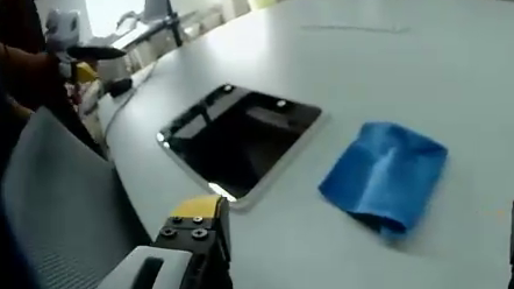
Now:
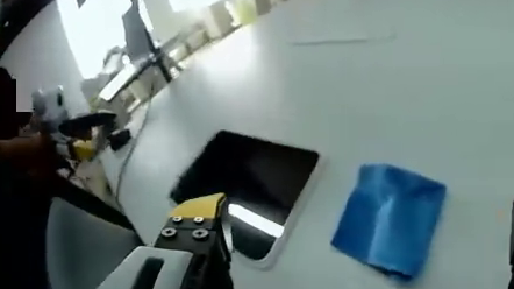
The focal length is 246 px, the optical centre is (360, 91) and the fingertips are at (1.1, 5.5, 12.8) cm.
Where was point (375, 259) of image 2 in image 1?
[365, 208]
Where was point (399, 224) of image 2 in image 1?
[396, 177]
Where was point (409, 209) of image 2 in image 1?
[409, 164]
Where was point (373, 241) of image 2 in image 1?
[366, 192]
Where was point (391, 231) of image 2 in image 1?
[387, 183]
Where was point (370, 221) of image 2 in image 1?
[364, 174]
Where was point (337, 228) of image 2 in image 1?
[328, 176]
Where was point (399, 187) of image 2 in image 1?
[401, 142]
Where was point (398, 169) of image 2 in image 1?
[401, 128]
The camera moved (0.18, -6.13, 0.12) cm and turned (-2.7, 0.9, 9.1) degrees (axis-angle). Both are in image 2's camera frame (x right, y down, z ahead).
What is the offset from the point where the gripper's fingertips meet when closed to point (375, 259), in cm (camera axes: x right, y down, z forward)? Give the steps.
Same point in image 1: (365, 208)
Lens distortion: too large to triangulate
Estimated depth ≈ 16.6 cm
Right of the camera ≈ 1.2 cm
Down from the camera ≈ 13.6 cm
From the fingertips = (right, down, depth) − fingertips = (1.2, 13.6, 16.6) − (1.1, 5.5, 12.8) = (0.1, 8.1, 3.8) cm
Between the fingers? no
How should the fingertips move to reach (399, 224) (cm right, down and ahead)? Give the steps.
Same point in image 1: (396, 177)
Lens distortion: too large to triangulate
Estimated depth ≈ 19.1 cm
Right of the camera ≈ 3.4 cm
Down from the camera ≈ 11.6 cm
From the fingertips = (right, down, depth) − fingertips = (3.4, 11.6, 19.1) − (1.1, 5.5, 12.8) = (2.3, 6.1, 6.3) cm
Between the fingers? no
